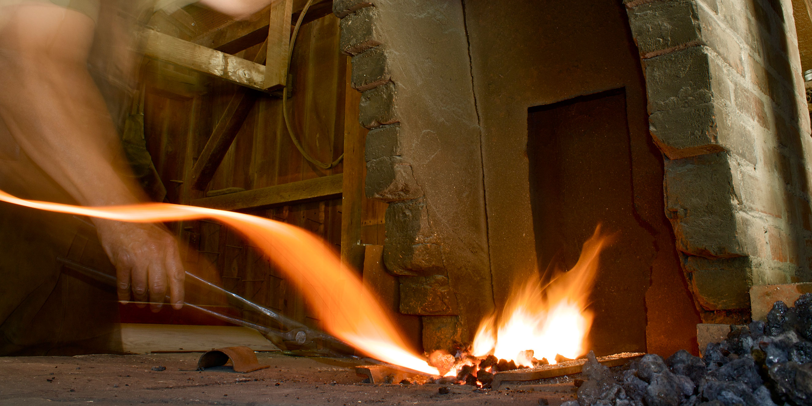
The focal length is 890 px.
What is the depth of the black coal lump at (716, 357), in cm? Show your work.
Edges: (711, 342), (711, 370)
Real span ~ 3.7 cm
Apparent span = 370 - 342 = 28 px
Distance = focal length * real span / apparent span = 890 * 3.7 / 28 = 117.6 cm
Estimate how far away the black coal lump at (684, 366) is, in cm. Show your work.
Edges: (669, 356), (705, 374)
Real span ~ 5.2 cm
Apparent span = sqrt((705 - 669)**2 + (374 - 356)**2) = 40 px
Distance = focal length * real span / apparent span = 890 * 5.2 / 40 = 115.7 cm
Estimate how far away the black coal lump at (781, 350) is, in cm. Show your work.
Edges: (761, 349), (799, 337)
Real span ~ 4.7 cm
Apparent span = sqrt((799 - 761)**2 + (349 - 337)**2) = 40 px
Distance = focal length * real span / apparent span = 890 * 4.7 / 40 = 104.6 cm
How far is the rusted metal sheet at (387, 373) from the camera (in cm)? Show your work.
Edges: (356, 372), (420, 372)
Real span ~ 9.7 cm
Apparent span = 420 - 356 = 64 px
Distance = focal length * real span / apparent span = 890 * 9.7 / 64 = 134.9 cm
